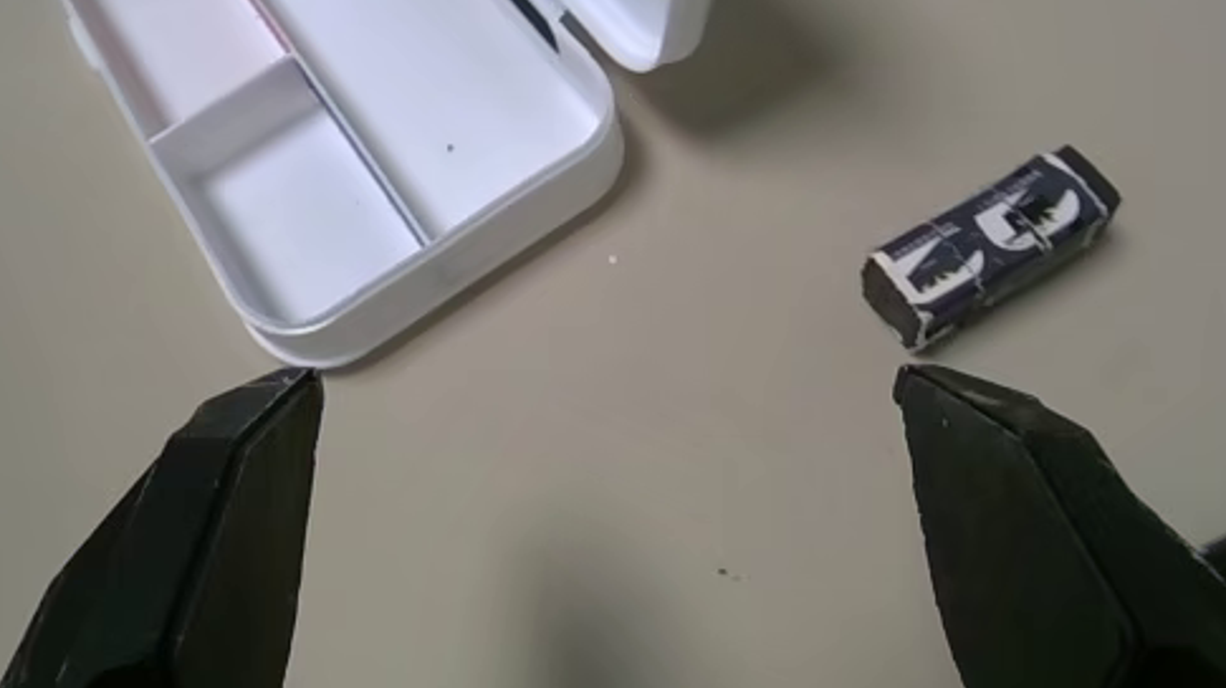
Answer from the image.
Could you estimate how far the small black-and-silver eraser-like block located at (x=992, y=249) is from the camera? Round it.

17cm

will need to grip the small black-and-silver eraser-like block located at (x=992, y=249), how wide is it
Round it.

2cm

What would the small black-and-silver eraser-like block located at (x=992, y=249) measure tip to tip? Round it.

5cm

